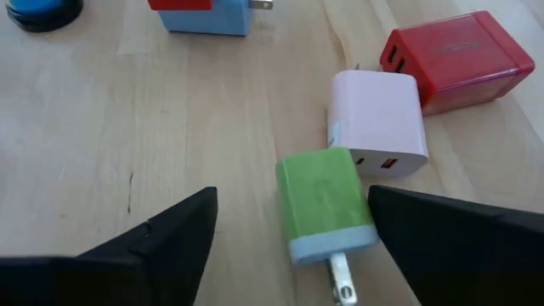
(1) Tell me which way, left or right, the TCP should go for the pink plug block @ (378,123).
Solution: Right for the pink plug block @ (378,123).
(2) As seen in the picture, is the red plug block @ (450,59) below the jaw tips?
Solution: No.
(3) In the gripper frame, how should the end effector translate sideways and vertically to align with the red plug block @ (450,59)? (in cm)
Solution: You'd move 7.9 centimetres to the right and 5.1 centimetres up.
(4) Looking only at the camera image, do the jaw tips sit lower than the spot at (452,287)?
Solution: No.
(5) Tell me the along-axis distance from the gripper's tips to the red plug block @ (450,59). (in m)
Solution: 0.048 metres from the fingertips.
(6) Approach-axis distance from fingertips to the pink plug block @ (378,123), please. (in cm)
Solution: 2.2 centimetres along the approach axis.
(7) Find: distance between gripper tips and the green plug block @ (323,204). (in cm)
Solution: I'd put it at 1.2 centimetres.
